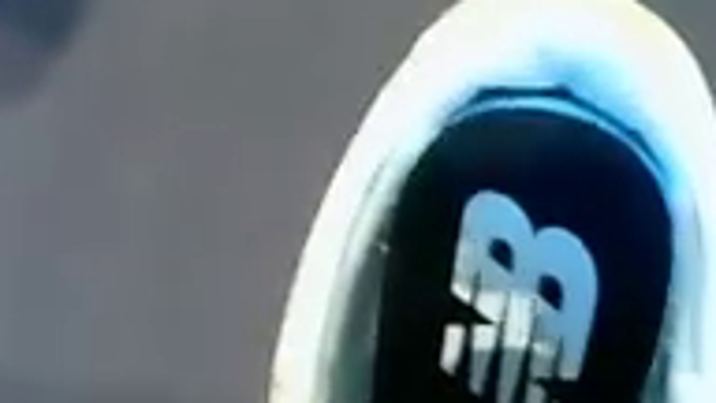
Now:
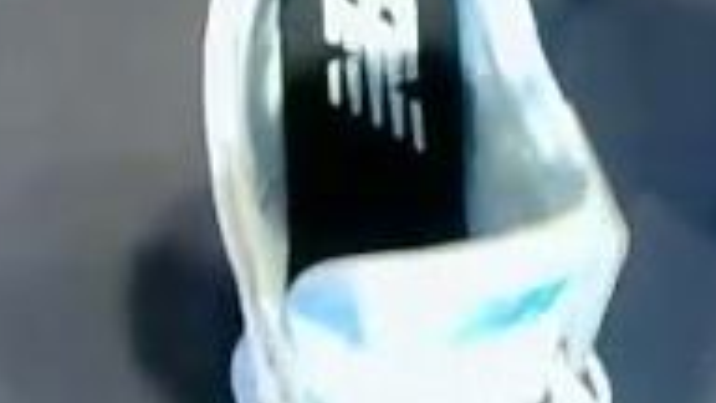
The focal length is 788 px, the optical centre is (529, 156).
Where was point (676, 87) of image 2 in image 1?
out of view
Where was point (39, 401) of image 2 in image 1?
out of view
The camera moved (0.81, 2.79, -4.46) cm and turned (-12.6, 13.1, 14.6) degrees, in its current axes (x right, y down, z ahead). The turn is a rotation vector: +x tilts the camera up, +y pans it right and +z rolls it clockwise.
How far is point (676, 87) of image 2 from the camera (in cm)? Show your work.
Same point in image 1: out of view, so can't triangulate
Estimated depth ≈ 30.7 cm
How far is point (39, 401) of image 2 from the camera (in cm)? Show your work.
Same point in image 1: out of view, so can't triangulate
Estimated depth ≈ 24.1 cm
